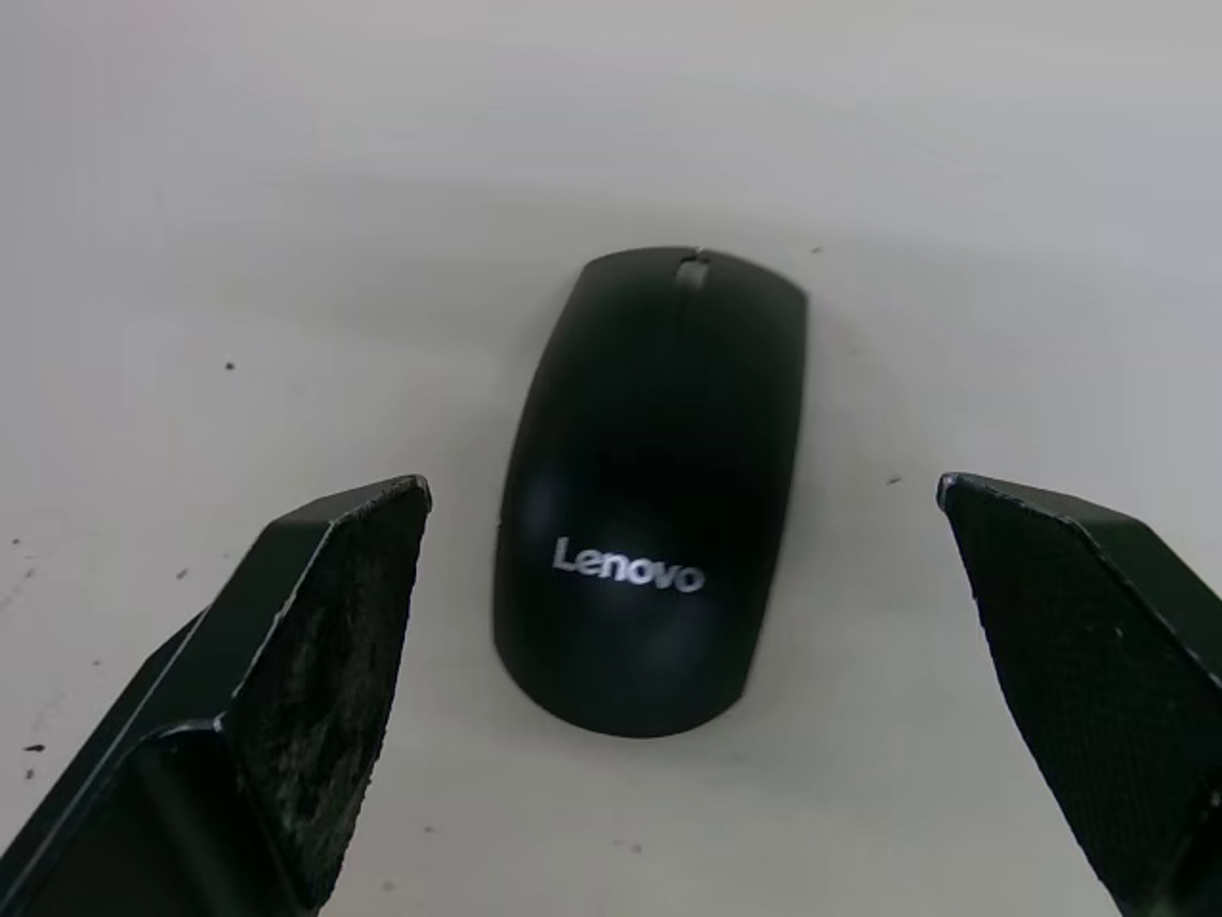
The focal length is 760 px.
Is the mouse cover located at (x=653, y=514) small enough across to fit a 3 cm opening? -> No
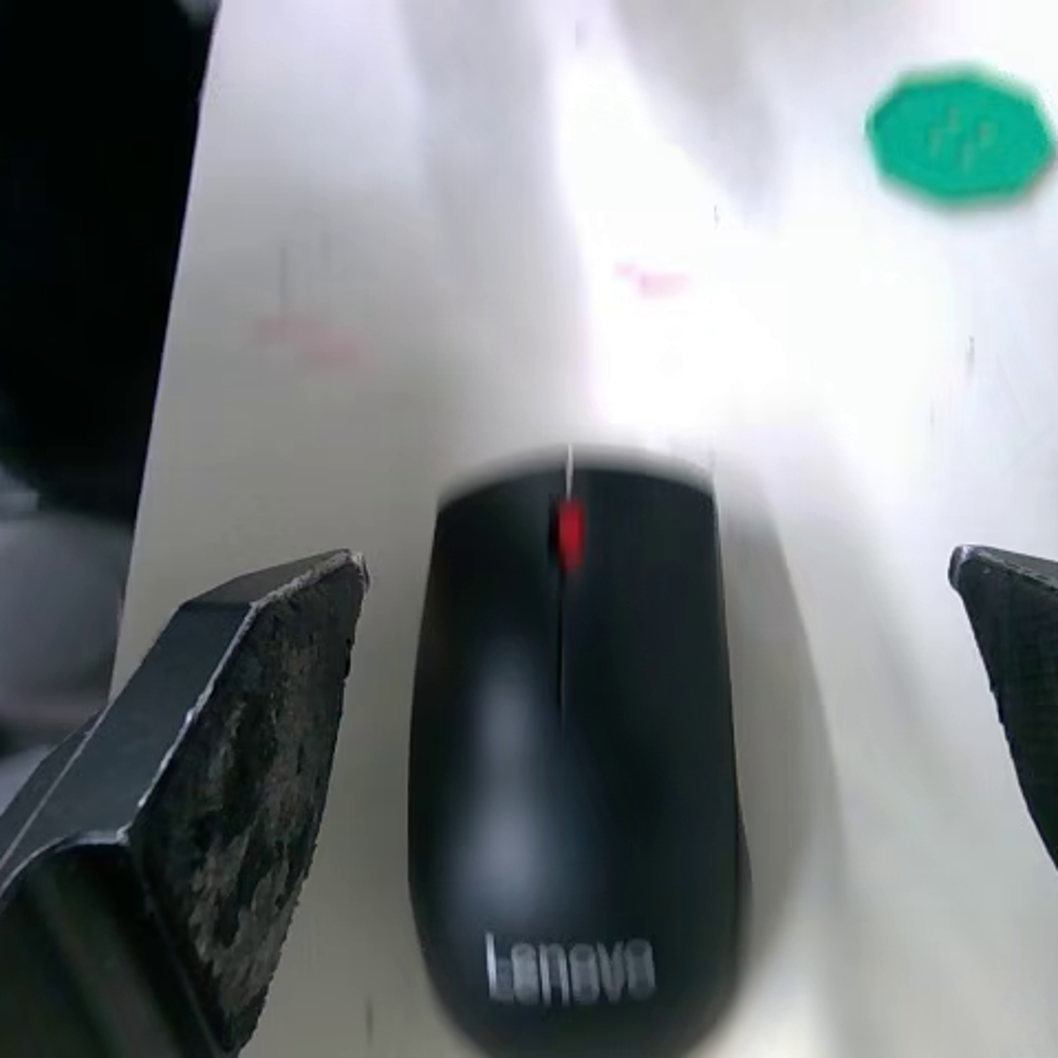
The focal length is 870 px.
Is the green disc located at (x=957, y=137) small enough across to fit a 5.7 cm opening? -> Yes
